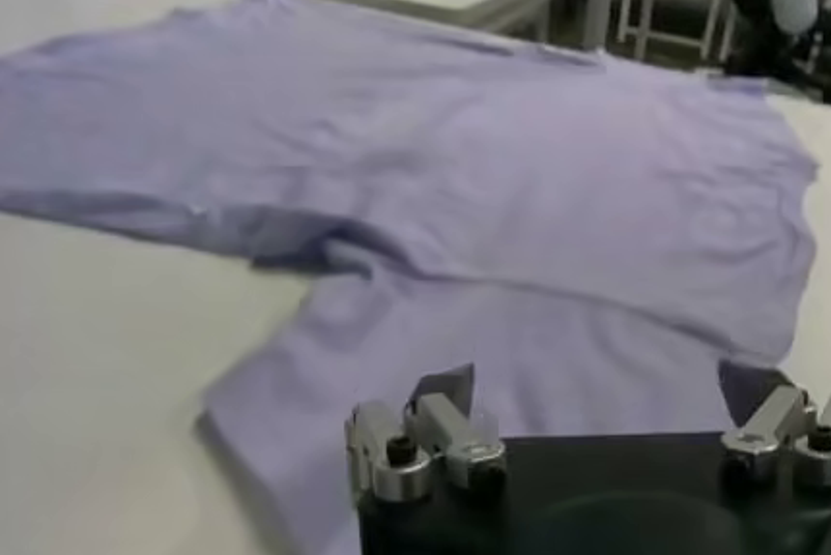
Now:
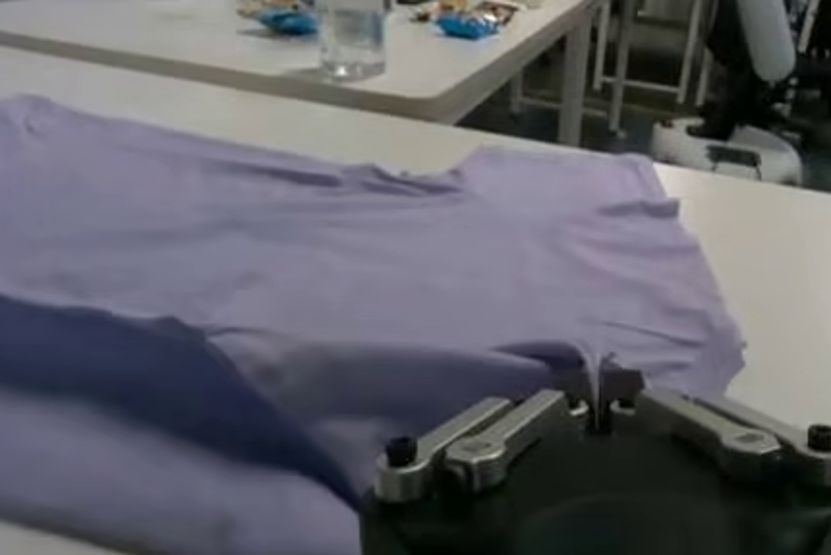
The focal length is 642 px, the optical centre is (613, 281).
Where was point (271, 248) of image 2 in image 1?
[328, 105]
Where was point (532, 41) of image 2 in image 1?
out of view
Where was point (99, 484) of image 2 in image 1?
[216, 232]
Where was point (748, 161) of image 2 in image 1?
hidden
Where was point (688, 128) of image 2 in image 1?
[709, 78]
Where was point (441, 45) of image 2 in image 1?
out of view
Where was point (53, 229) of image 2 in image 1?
[153, 81]
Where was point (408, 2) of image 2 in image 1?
out of view
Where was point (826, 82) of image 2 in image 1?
out of view
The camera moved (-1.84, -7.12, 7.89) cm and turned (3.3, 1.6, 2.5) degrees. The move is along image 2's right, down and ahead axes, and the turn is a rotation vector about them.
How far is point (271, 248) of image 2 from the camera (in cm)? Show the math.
Same point in image 1: (328, 105)
Lens distortion: small
Without the rotation = (328, 105) rotated by (-3.3, -1.6, -2.5) degrees = (304, 155)
Disparity in y = 155 - 248 = -93 px
Pixels from centre = 155 - 281 = -126 px
Depth = (focal length × move down - pixels from centre × move ahead) / disparity = (642 × (-7.12) - (-126) × 7.89) / (-93) = (-4571.04 - (-994.14)) / (-93) = -3576.9 / (-93) = 38.5 cm
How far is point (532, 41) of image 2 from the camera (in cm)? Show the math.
Same point in image 1: out of view, so can't triangulate
Depth by eye ≈ 103.6 cm
